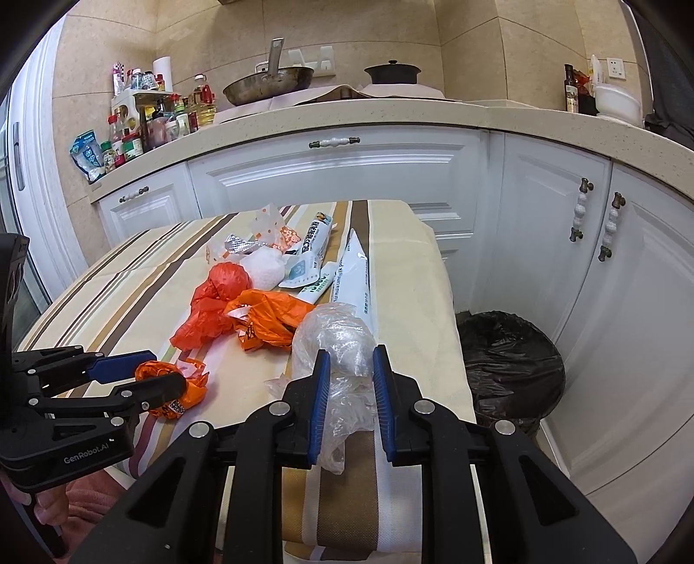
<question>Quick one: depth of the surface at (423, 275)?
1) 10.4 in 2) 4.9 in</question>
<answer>1</answer>
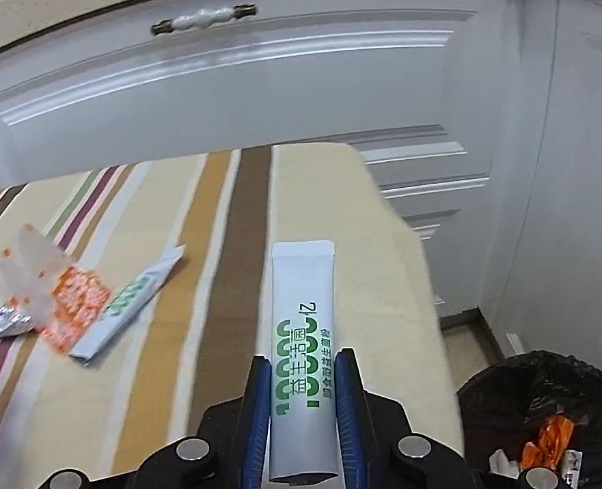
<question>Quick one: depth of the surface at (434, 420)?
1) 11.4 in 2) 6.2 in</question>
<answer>2</answer>
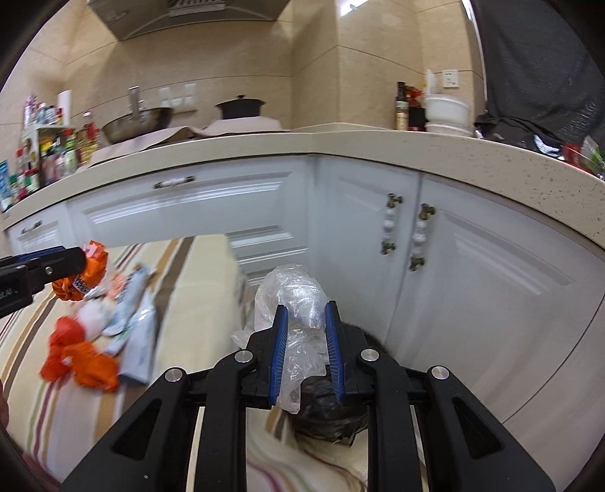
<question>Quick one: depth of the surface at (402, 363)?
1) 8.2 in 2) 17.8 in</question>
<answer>2</answer>
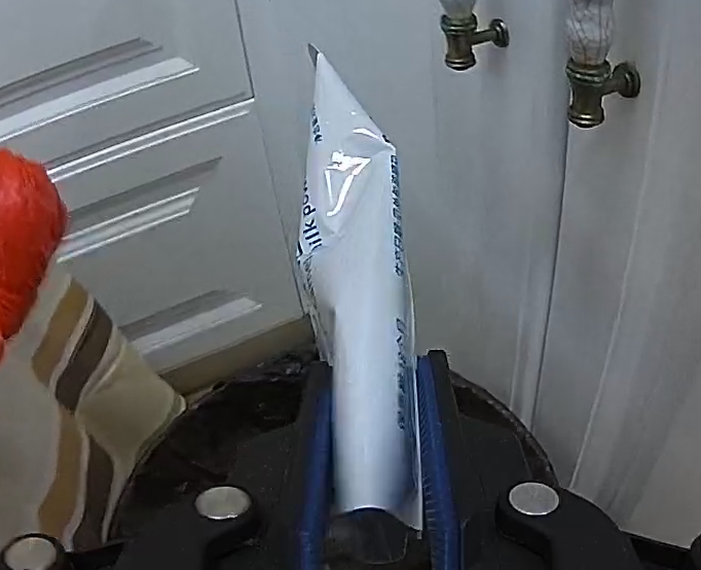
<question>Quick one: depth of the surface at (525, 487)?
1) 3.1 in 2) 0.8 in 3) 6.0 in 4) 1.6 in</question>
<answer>1</answer>
